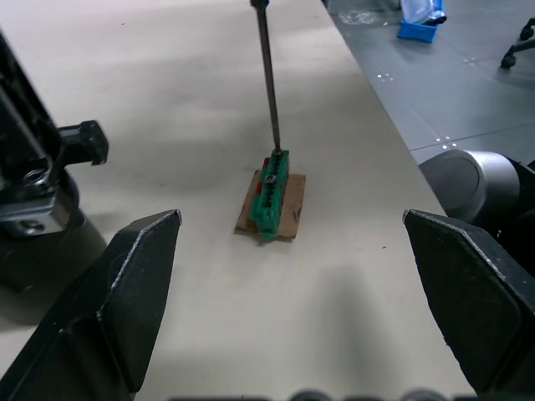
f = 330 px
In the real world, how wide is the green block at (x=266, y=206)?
12 millimeters.

